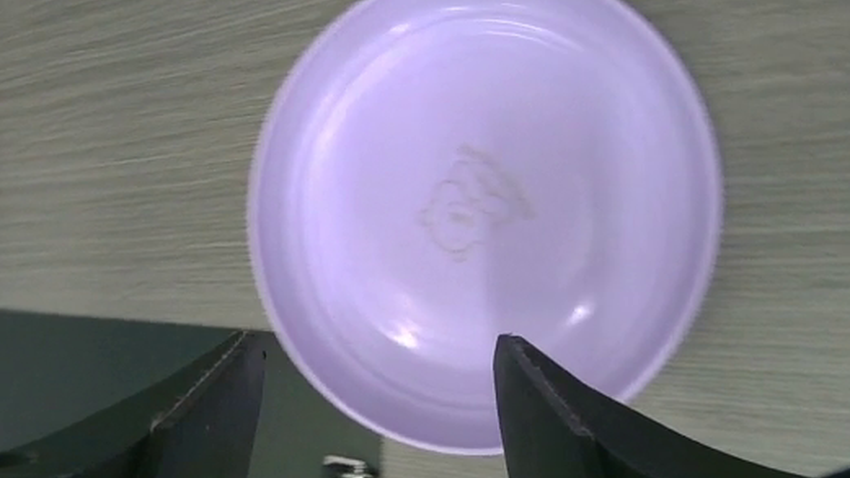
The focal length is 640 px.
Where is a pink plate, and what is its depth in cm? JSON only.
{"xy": [488, 155], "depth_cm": 27.2}
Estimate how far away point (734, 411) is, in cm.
23.7
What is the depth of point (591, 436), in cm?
8.4
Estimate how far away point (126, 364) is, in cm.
37.9
